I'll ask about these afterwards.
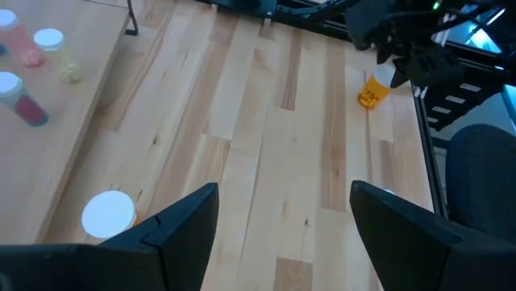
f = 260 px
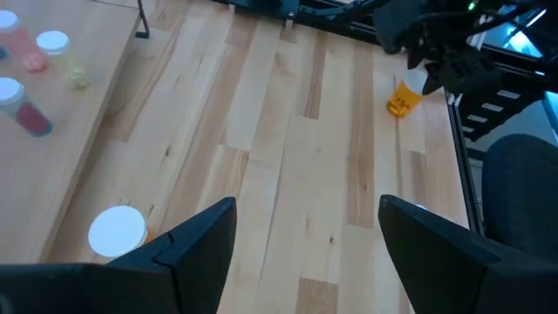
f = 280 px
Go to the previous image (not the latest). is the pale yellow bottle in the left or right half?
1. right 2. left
2
